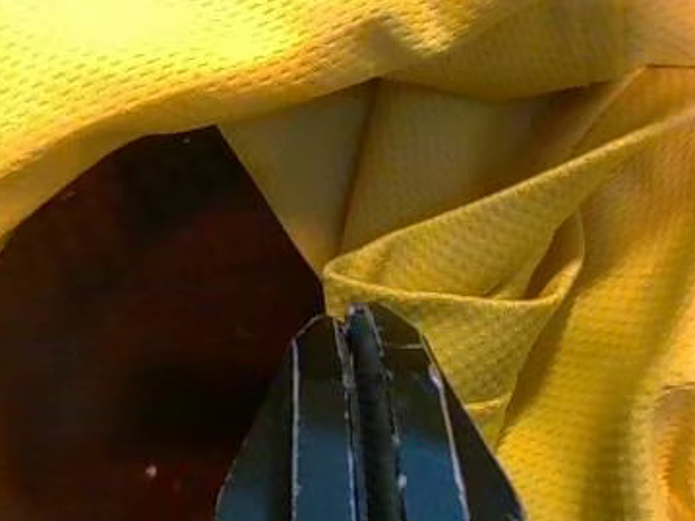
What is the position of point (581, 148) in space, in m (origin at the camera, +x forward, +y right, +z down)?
(0.110, 0.032, -0.015)

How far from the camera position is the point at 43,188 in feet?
0.296

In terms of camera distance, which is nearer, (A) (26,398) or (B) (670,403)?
(B) (670,403)

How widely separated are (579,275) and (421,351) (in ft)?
0.120

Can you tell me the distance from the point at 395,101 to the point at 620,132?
31mm

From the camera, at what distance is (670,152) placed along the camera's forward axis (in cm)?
10.8

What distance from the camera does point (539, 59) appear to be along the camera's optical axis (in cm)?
10.2

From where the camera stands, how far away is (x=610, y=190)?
0.368 feet

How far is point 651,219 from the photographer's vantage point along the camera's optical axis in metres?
0.110

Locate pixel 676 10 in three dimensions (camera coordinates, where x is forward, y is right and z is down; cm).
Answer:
(9.6, 3.9, -3.0)

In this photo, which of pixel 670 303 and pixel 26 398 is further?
pixel 26 398

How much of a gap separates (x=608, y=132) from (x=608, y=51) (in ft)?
0.039

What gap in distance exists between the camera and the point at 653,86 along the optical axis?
106 millimetres

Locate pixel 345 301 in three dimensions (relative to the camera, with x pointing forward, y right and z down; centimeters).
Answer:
(11.0, 0.0, 0.6)

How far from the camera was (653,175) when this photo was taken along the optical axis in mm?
109

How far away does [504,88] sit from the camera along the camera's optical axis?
108 millimetres

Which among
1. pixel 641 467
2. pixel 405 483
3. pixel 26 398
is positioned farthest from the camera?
pixel 26 398

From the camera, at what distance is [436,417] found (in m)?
0.079

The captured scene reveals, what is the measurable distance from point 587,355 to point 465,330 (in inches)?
0.70

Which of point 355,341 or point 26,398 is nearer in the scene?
point 355,341

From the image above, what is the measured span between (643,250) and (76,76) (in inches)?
3.00

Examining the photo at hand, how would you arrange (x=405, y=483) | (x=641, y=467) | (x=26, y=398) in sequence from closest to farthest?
1. (x=405, y=483)
2. (x=641, y=467)
3. (x=26, y=398)
